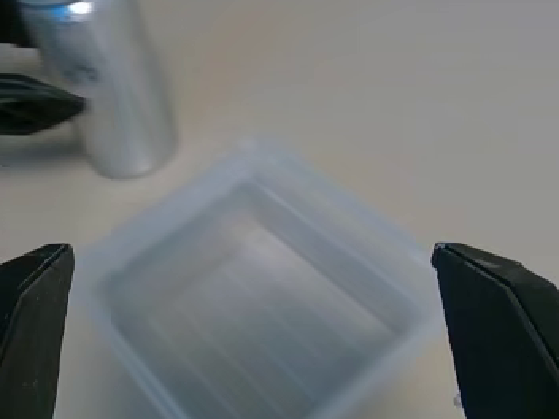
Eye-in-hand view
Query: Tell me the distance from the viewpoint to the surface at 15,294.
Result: About 3.8 inches.
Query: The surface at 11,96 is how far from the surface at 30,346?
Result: About 8.5 inches.
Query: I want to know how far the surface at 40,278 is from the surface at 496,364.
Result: About 3.0 inches.
